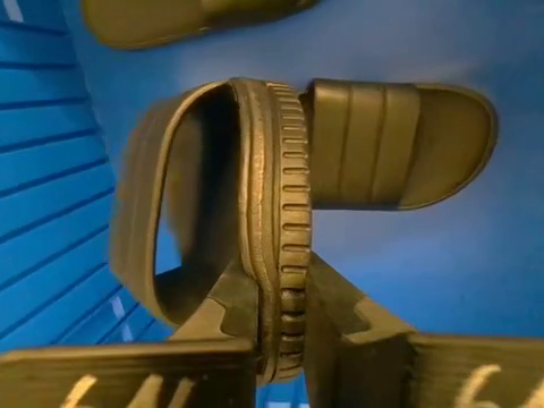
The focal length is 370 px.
Depth reading at the spot at pixel 9,124? [m]
Answer: 0.273
At what distance from the camera does the spot at pixel 122,323 appear? [m]
Answer: 0.357
Is the spot at pixel 220,67 more distant from the camera than 0.1m? Answer yes or no.
Answer: yes
What's the camera depth reading for the spot at pixel 475,128? [m]
Answer: 0.281
How far is the spot at pixel 9,124 to the spot at pixel 220,67? [m]
Answer: 0.177
Give me the depth of the spot at pixel 374,73. [m]
Answer: 0.294
Seen from the camera, which is farther off, the spot at pixel 394,285 or the spot at pixel 383,164?
Answer: spot at pixel 394,285
